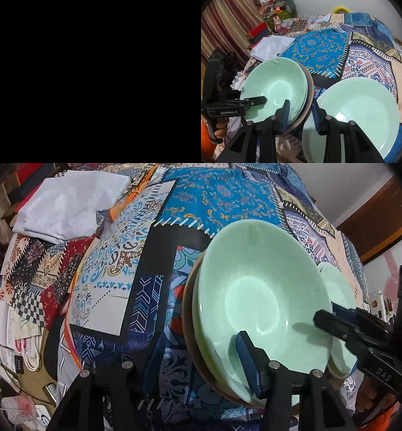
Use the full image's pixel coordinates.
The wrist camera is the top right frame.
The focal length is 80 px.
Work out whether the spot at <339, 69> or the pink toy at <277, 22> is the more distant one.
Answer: The pink toy at <277, 22>.
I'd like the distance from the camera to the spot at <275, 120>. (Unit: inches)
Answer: Approximately 2.8 inches.
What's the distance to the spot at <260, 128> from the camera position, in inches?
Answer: Somewhere near 2.5 inches.
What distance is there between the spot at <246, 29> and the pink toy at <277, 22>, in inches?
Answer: I'd say 32.5 inches.
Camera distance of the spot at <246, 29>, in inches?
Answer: The spot at <246, 29> sits about 38.8 inches away.
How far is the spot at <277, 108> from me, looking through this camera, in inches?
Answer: I'd say 6.1 inches.
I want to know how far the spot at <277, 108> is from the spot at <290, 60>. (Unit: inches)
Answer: Roughly 3.9 inches.
